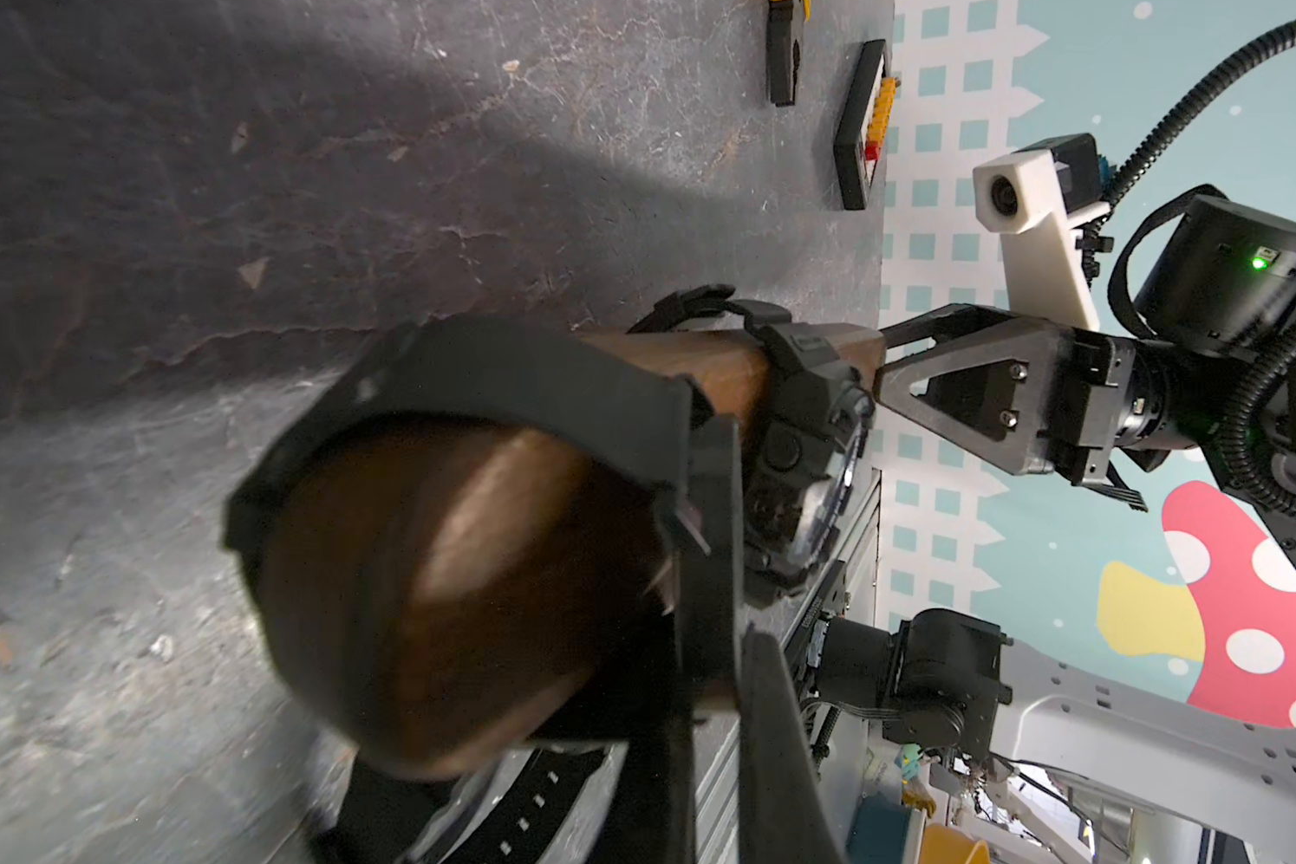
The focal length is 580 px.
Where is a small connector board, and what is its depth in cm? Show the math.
Position in the image: (864, 120)
Edges: (849, 209), (879, 39)
Apparent span = √((879 − 849)² + (209 − 39)²) = 173 px
Real span ≈ 15.5 cm
Distance from the camera = focal length × real span ÷ apparent span = 580 × 15.5 ÷ 173 = 52.0 cm
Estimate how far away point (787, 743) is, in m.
0.071
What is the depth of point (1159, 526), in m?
0.637
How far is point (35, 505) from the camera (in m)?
0.092
